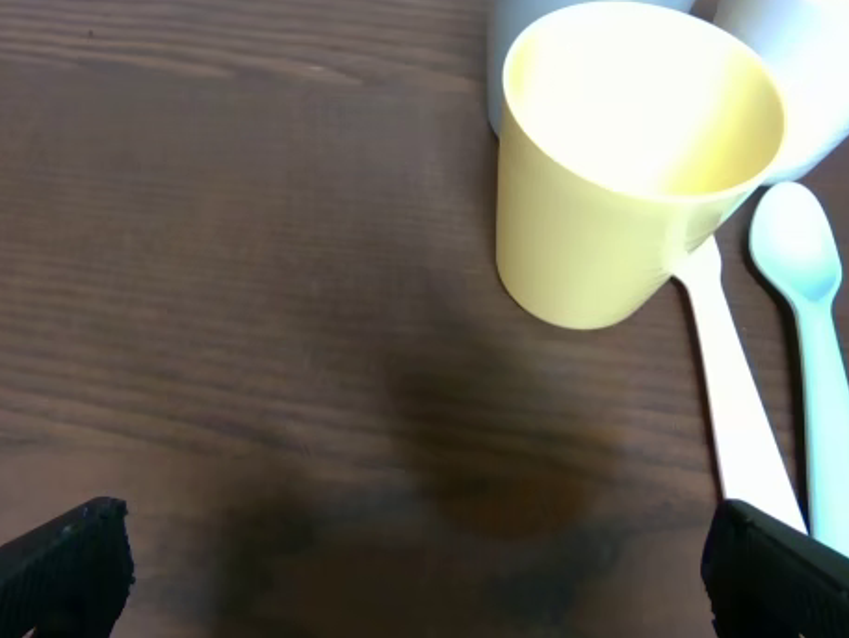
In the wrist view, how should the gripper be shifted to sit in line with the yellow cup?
The offset is 8.0 cm right and 4.0 cm up.
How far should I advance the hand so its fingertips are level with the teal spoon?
14.5 cm along the approach axis.
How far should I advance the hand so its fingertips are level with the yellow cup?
About 14.1 cm.
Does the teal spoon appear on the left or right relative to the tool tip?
Right, as far as I can tell.
